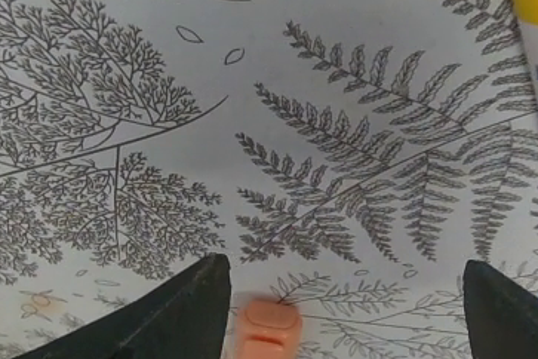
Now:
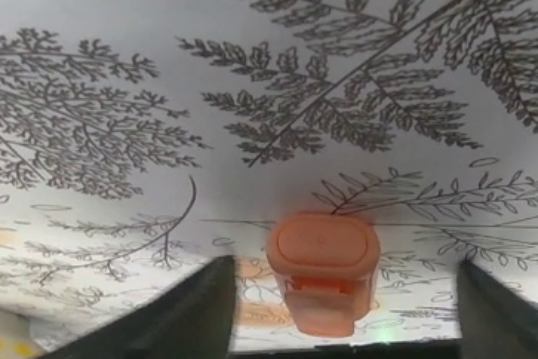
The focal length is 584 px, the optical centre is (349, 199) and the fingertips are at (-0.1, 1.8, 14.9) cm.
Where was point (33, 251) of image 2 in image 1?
[63, 324]
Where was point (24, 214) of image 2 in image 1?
[84, 287]
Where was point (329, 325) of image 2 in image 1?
out of view
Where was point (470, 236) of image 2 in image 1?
[353, 331]
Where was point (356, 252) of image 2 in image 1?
[289, 323]
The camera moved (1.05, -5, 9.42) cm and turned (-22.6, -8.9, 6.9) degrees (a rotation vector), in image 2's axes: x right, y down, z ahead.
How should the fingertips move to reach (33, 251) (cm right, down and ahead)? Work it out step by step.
In image 1: (63, 324)
Lens distortion: small
Corrected for the turn = (63, 324) rotated by (22.6, 8.9, -6.9) degrees = (174, 116)
Disparity in x = 174 - 33 = 141 px
Pixels from centre = 174 - 349 = -175 px
Depth = (focal length * move right - pixels from centre * move ahead) / disparity = (584 * 1.05 - (-175) * 9.42) / 141 = (613.2 - (-1648.5)) / 141 = 2261.7 / 141 = 16.0 cm
Right of the camera = (x - centre x) * depth / focal length = (33 - 349) * 16.0 / 584 = -8.7 cm
Down from the camera = (y - centre y) * depth / focal length = (251 - 199) * 16.0 / 584 = 1.4 cm
From the fingertips = (right, down, depth) - fingertips = (-8.7, 1.4, 16.0) - (-0.1, 1.8, 14.9) = (-8.6, -0.4, 1.1) cm
If I closed now, would that point be between the fingertips? no
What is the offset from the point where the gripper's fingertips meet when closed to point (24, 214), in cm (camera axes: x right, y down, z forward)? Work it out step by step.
In image 1: (84, 287)
Lens distortion: small
Corrected for the turn = (84, 287) rotated by (22.6, 8.9, -6.9) degrees = (184, 80)
Disparity in x = 184 - 24 = 160 px
Pixels from centre = 184 - 349 = -165 px
Depth = (focal length * move right - pixels from centre * move ahead) / disparity = (584 * 1.05 - (-165) * 9.42) / 160 = (613.2 - (-1554.3)) / 160 = 2167.5 / 160 = 13.5 cm
Right of the camera = (x - centre x) * depth / focal length = (24 - 349) * 13.5 / 584 = -7.5 cm
Down from the camera = (y - centre y) * depth / focal length = (214 - 199) * 13.5 / 584 = 0.3 cm
From the fingertips = (right, down, depth) - fingertips = (-7.5, 0.3, 13.5) - (-0.1, 1.8, 14.9) = (-7.4, -1.5, -1.4) cm
If I closed now, would that point be between the fingertips? no
